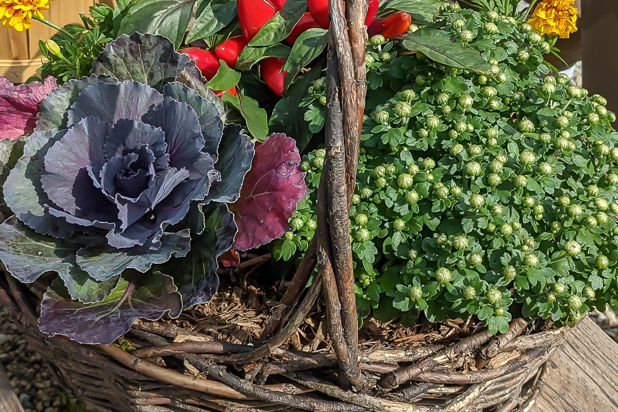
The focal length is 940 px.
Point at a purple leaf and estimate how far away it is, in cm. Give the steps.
Pixel: (110, 309)
Opposite edges: (38, 326), (179, 294)
Apparent size = √((179 − 38)² + (326 − 294)²) = 145 px
Physical size ≈ 8.8 cm
Depth = focal length × physical size / apparent size = 940 × 8.8 / 145 = 57.0 cm
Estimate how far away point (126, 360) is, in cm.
57.2
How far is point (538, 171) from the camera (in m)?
0.634
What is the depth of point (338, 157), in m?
0.486
